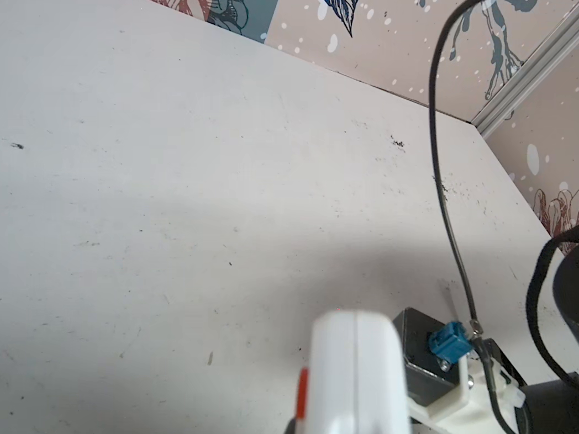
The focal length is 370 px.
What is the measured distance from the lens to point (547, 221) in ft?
2.339

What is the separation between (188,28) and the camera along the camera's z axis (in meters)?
0.483

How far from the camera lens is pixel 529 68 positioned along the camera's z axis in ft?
2.451

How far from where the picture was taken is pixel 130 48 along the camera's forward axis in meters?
0.408

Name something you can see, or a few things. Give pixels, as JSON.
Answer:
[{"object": "remote control", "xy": [353, 368]}]

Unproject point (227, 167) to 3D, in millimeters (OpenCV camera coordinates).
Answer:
(-56, -44, 368)

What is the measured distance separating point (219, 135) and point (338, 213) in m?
0.144

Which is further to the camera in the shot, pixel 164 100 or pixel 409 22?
pixel 409 22

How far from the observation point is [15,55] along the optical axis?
13.26 inches

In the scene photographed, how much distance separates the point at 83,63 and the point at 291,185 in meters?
0.211

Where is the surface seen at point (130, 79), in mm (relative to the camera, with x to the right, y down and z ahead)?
(-146, -122, 381)

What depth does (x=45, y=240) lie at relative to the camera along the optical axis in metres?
0.258

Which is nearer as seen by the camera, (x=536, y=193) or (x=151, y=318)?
(x=151, y=318)

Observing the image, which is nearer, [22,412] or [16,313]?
[22,412]

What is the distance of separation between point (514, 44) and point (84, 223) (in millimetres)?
811

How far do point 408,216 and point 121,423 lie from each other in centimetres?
36.3

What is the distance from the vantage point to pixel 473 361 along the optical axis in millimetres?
179

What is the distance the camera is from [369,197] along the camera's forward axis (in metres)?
0.450
